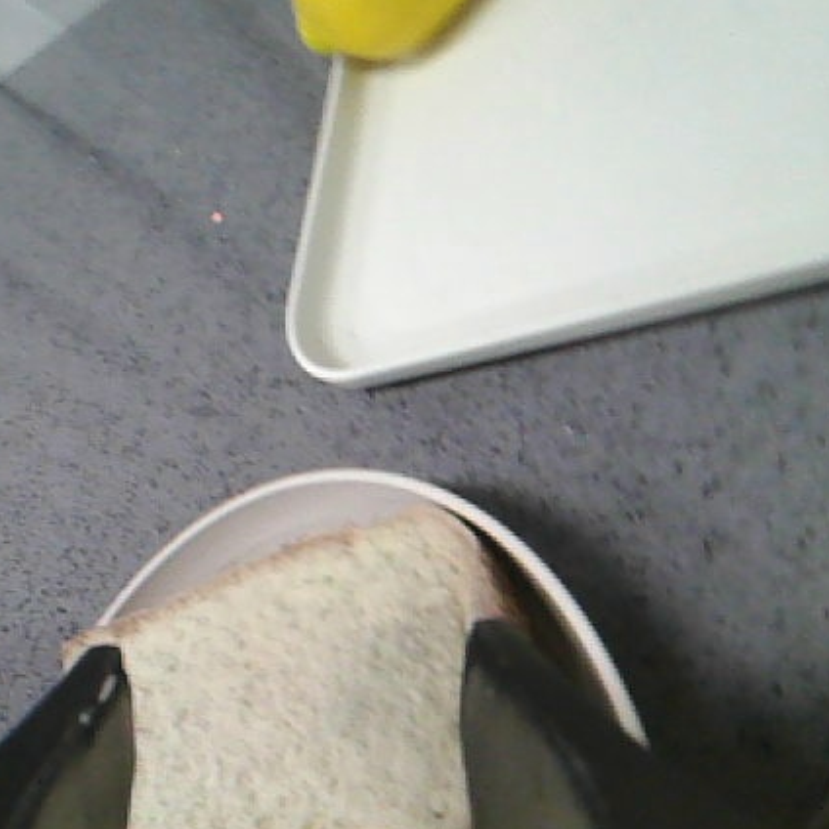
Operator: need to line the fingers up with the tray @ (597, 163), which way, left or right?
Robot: The answer is right.
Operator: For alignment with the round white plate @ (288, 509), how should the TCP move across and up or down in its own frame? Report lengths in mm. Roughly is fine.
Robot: It's 3 millimetres left and 34 millimetres down in the gripper's frame.
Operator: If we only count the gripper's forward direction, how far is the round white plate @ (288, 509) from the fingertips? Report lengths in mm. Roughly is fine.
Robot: About 133 millimetres along the axis.
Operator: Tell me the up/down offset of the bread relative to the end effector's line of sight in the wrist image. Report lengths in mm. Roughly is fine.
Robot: Moving 58 millimetres down aligns it.
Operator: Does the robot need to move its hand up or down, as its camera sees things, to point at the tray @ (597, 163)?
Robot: The gripper should go up.
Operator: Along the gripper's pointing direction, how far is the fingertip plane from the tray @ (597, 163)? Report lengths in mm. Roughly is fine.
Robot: The tray @ (597, 163): 168 millimetres.
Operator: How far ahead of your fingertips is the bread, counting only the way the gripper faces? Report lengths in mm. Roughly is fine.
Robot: The bread: 49 millimetres.
